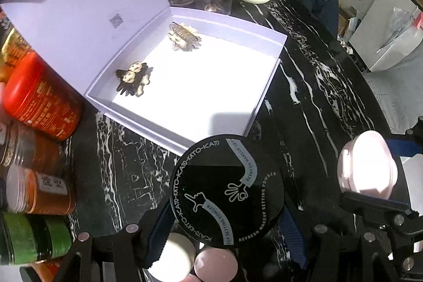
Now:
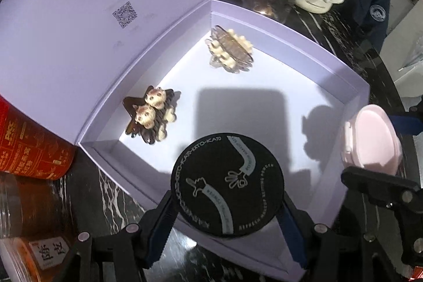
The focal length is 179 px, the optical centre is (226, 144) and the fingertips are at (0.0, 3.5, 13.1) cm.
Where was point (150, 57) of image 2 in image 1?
[132, 46]
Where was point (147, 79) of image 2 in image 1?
[131, 60]
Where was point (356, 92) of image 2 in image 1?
[282, 47]
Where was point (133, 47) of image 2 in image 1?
[121, 39]
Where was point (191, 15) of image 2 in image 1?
[157, 18]
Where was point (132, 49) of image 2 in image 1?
[120, 41]
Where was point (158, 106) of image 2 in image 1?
[137, 71]
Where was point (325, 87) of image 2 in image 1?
[260, 50]
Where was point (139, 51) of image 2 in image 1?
[125, 41]
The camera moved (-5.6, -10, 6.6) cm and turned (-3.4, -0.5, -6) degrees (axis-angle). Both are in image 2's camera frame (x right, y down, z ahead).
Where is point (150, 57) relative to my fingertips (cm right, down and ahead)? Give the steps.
Same point in image 1: (132, 46)
Lens distortion: too large to triangulate
Depth ≈ 15.4 cm
Right of the camera ≈ -7.8 cm
Down from the camera ≈ -8.8 cm
Offset = (right, down, depth) - fingertips = (-7.8, -8.8, 15.4) - (0.0, 3.5, 13.1) = (-7.8, -12.3, 2.3) cm
Would the fingertips close on that exact spot? no
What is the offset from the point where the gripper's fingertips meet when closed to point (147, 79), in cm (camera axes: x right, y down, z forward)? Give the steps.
Same point in image 1: (131, 60)
Lens distortion: too large to triangulate
Depth ≈ 17.2 cm
Right of the camera ≈ -8.6 cm
Down from the camera ≈ -7.1 cm
Offset = (right, down, depth) - fingertips = (-8.6, -7.1, 17.2) - (0.0, 3.5, 13.1) = (-8.6, -10.6, 4.1) cm
Would the fingertips close on that exact spot? no
